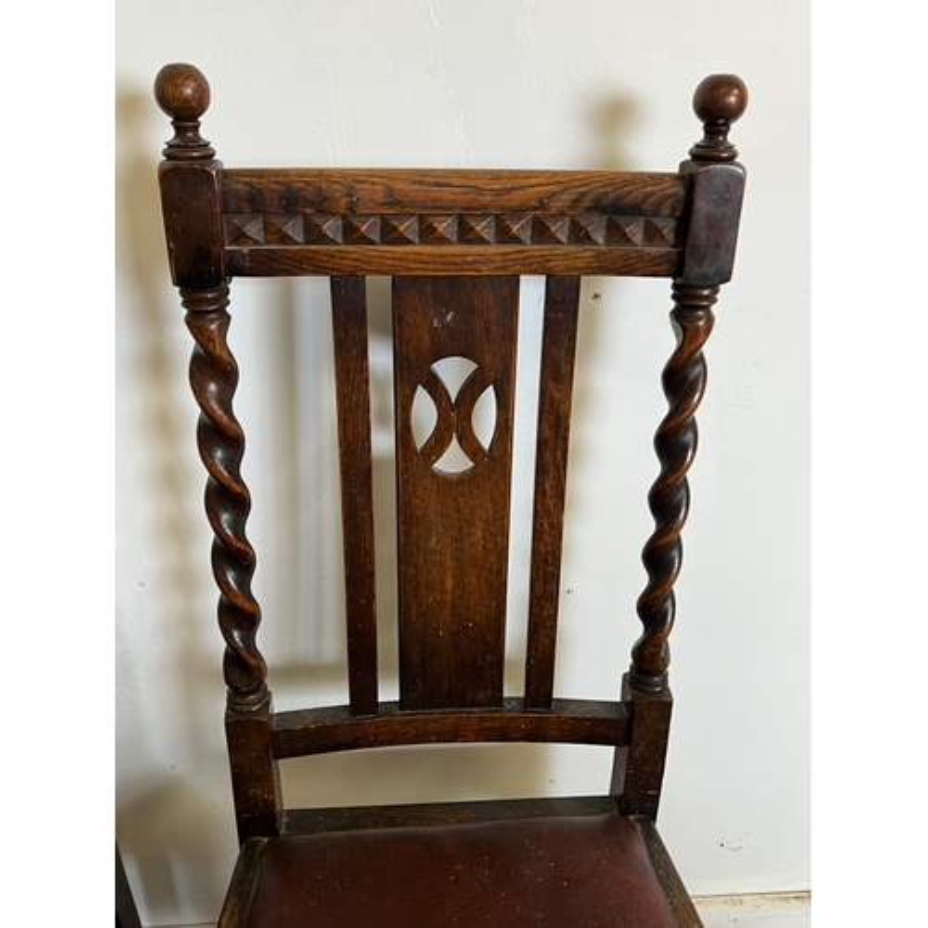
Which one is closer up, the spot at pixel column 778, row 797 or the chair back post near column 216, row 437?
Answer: The chair back post near column 216, row 437
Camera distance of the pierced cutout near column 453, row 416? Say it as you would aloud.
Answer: One hundred sixteen centimetres
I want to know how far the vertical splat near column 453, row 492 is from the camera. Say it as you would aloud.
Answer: One hundred eighteen centimetres
